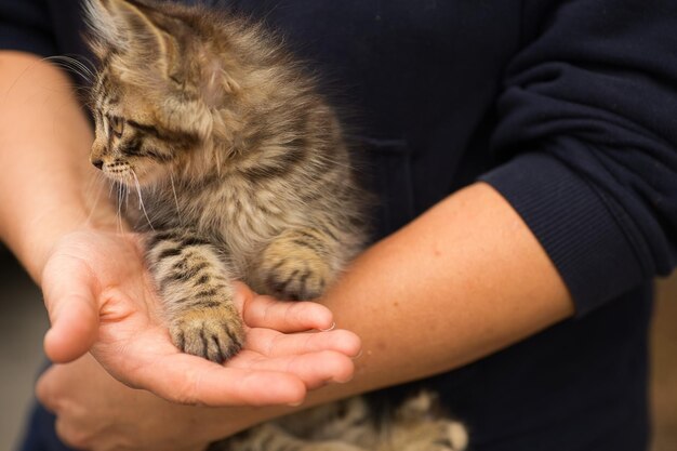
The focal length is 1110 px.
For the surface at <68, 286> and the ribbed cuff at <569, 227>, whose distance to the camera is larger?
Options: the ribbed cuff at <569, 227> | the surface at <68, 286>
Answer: the ribbed cuff at <569, 227>
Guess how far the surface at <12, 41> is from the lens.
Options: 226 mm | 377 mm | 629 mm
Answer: 629 mm
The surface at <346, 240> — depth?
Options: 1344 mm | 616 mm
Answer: 616 mm
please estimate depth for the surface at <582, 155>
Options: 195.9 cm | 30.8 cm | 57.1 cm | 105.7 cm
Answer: 57.1 cm
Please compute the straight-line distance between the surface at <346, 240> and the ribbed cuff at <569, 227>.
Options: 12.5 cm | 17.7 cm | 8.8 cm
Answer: 12.5 cm
